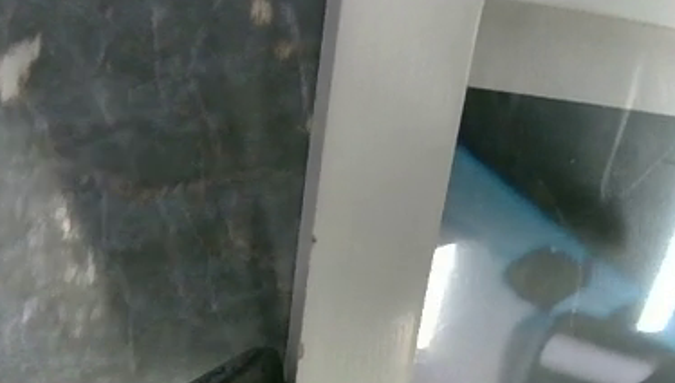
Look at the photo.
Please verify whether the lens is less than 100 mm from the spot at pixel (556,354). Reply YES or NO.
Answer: NO.
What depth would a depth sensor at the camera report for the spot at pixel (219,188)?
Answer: 145 mm.
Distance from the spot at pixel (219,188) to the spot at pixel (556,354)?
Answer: 81 mm.
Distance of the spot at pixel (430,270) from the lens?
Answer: 146 mm.
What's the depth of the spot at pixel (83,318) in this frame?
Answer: 153 mm.
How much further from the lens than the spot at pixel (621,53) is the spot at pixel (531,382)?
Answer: 30 mm.
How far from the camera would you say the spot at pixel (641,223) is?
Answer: 157 mm.
